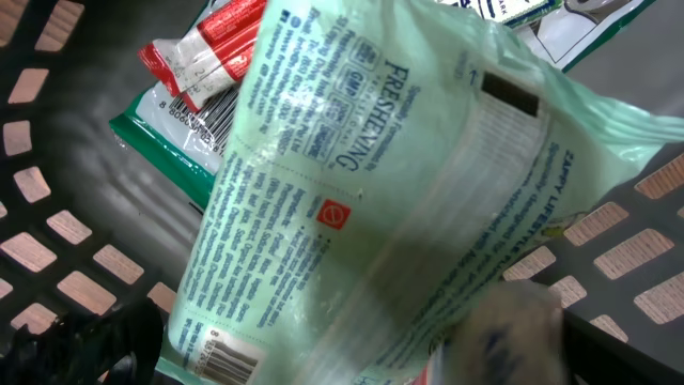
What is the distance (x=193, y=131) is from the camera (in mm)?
173

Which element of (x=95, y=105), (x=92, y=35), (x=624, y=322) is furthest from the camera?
(x=95, y=105)

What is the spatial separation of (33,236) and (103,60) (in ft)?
0.308

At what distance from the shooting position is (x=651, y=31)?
0.148 m

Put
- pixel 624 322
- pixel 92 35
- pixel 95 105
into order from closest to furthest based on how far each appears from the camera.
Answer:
1. pixel 624 322
2. pixel 92 35
3. pixel 95 105

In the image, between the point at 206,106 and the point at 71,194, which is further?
the point at 71,194

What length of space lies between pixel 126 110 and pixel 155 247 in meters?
0.084

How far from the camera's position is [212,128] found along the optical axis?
172mm

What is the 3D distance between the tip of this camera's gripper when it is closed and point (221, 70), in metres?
0.117

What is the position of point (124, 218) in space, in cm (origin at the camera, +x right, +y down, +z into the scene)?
(-13.0, 1.5, 20.6)

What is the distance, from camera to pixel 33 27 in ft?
0.454

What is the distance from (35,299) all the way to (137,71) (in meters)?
0.117

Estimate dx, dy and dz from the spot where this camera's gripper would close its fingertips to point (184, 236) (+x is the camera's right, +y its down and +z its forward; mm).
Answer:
(-97, -7, 118)

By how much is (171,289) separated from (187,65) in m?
0.132

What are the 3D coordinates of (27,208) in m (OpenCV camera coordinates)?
(-0.159, 0.007, 0.173)

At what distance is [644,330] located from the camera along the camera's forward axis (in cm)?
12.3

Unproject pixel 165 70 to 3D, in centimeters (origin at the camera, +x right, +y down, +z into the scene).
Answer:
(-7.9, -5.5, 15.4)

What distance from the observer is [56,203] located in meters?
0.186

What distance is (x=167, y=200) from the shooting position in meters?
0.205

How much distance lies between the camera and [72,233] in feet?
0.608

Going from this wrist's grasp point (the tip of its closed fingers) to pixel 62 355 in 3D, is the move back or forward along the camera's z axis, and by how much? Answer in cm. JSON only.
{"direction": "back", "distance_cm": 3.3}

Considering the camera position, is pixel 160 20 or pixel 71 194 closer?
pixel 160 20

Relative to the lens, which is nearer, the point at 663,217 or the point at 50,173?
the point at 663,217

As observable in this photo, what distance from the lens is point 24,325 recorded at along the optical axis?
5.81 inches

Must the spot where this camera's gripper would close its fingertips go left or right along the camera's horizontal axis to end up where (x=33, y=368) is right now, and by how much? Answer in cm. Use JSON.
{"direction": "left", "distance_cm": 5.2}

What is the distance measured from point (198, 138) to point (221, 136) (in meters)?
0.013

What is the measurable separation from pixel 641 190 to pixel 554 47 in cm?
7.6
